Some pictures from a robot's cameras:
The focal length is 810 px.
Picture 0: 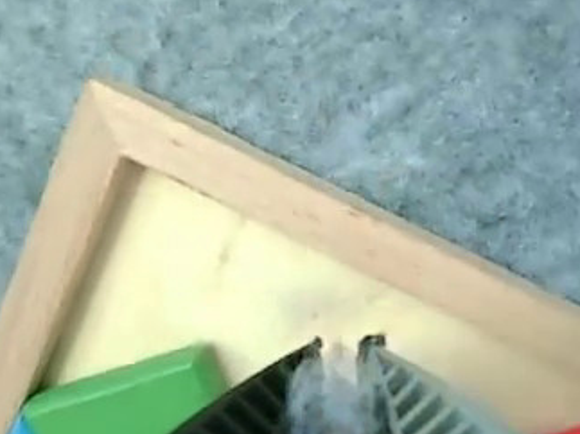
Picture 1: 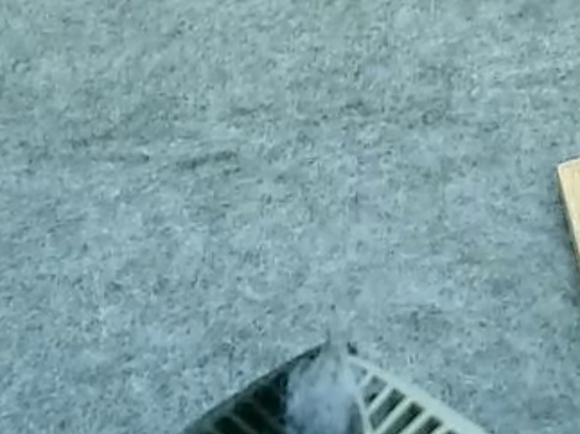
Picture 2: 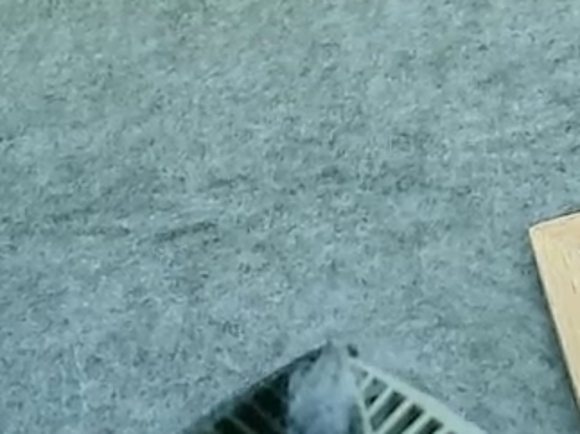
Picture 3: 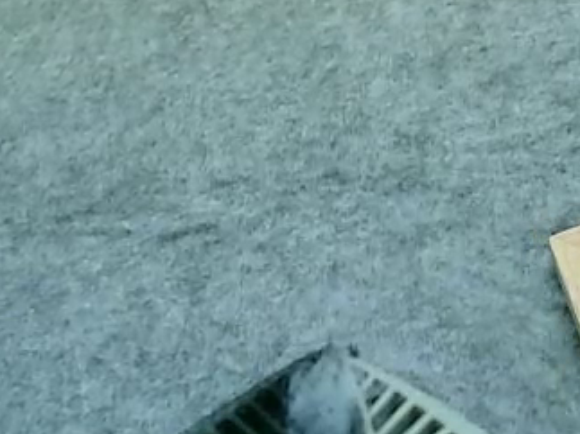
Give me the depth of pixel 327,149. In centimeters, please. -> 21.9 cm
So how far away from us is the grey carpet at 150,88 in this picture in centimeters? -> 25.5 cm
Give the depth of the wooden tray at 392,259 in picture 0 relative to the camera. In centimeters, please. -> 13.5 cm
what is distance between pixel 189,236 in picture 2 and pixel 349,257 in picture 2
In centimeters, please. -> 4.7 cm
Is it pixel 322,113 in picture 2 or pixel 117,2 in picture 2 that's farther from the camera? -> Pixel 117,2 in picture 2
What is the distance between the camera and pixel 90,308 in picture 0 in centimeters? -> 15.0 cm
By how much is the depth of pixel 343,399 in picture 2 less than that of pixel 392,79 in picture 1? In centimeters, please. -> 8.8 cm
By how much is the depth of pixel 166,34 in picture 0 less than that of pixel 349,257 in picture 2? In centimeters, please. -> 6.4 cm
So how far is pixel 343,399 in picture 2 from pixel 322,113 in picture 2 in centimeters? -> 11.7 cm
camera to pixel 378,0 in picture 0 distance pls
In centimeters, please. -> 12.9 cm
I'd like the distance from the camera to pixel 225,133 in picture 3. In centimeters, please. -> 23.6 cm
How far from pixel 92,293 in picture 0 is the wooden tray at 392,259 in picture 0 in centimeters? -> 5.4 cm
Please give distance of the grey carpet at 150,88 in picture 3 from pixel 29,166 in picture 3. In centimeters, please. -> 4.4 cm
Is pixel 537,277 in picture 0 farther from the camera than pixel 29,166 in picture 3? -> No
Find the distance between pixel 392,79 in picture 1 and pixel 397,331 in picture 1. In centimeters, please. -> 6.8 cm
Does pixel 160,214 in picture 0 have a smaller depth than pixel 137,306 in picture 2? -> Yes
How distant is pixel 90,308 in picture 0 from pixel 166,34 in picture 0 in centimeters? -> 5.1 cm
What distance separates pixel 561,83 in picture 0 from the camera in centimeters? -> 12.8 cm
